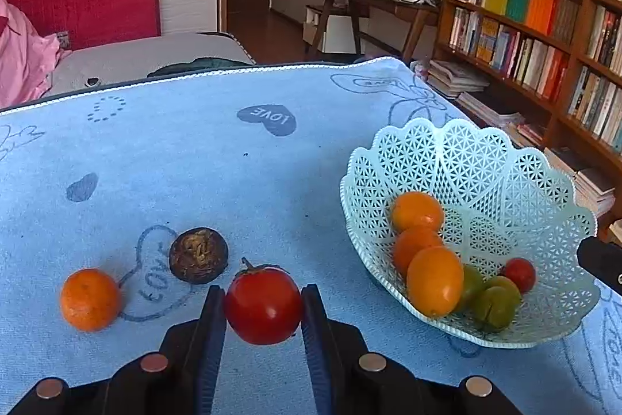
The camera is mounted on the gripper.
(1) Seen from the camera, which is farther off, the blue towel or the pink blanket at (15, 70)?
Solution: the pink blanket
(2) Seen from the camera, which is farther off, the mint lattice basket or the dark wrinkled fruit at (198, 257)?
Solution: the mint lattice basket
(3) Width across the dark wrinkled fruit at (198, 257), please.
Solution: 3.9 cm
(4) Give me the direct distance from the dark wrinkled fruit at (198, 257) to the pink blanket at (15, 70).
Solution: 158.5 cm
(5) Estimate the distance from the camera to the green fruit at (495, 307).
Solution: 17.3 cm
